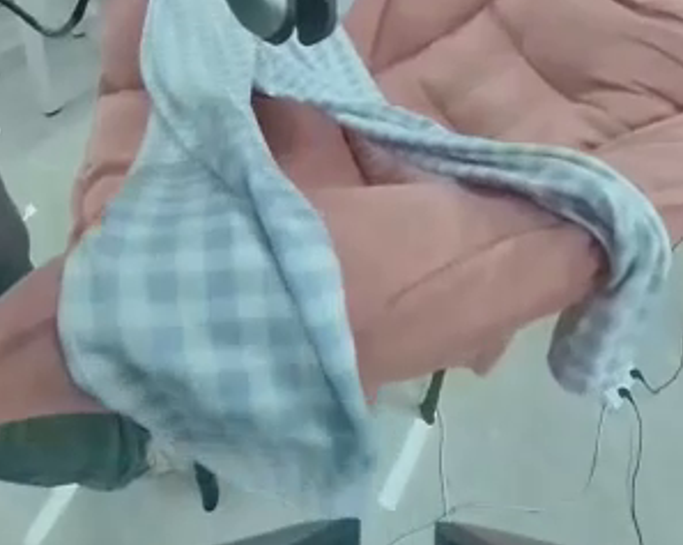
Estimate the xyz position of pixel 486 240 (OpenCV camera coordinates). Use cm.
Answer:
(8.1, -2.1, 18.8)

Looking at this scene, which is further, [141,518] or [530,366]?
[530,366]

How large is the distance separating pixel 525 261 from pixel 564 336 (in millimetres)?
91

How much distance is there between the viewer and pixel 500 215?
20.2cm

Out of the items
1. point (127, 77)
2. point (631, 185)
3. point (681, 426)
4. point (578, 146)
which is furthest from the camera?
point (681, 426)

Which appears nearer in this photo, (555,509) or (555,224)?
(555,224)

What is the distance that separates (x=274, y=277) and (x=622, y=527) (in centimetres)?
121.9

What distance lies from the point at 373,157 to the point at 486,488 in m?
0.754

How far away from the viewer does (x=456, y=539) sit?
7.6 cm

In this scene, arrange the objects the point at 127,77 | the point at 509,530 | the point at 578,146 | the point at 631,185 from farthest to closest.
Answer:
the point at 509,530 > the point at 127,77 > the point at 578,146 > the point at 631,185

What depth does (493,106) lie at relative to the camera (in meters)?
0.445

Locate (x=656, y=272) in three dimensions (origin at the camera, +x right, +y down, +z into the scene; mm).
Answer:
(190, -10, 162)

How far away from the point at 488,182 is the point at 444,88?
1.149 ft

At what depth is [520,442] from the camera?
2.441ft

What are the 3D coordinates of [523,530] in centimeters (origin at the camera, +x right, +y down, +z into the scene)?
(43.5, 62.2, 61.5)

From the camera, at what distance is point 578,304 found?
203 mm

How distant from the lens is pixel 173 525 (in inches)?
20.80

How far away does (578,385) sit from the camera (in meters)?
0.214

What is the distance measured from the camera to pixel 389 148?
1.052 feet

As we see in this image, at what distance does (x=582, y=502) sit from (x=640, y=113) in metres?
0.959

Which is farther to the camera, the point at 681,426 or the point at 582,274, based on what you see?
the point at 681,426

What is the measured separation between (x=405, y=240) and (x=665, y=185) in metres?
0.176

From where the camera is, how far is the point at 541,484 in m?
0.686
